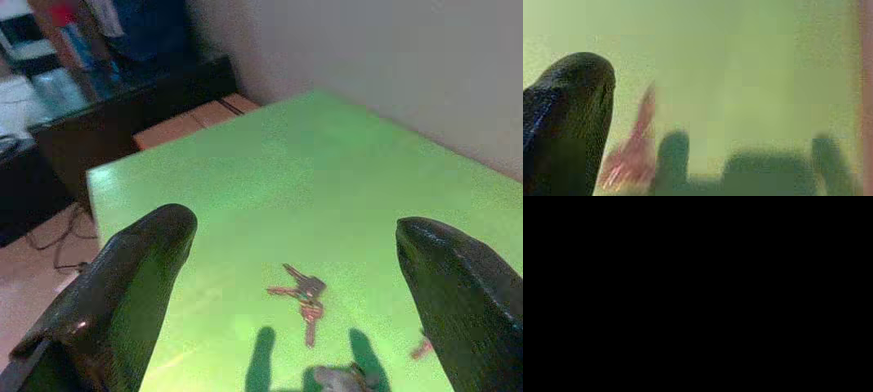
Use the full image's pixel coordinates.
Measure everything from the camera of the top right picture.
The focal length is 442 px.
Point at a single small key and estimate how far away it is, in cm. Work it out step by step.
Pixel: (633, 155)
Edges: (623, 187), (653, 84)
Apparent size = sqrt((653 - 623)**2 + (187 - 84)**2) = 107 px
Physical size ~ 5.6 cm
Distance from the camera = focal length * physical size / apparent size = 442 * 5.6 / 107 = 23.1 cm
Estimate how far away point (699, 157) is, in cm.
22.8
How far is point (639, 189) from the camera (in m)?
0.213
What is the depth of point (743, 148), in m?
0.236
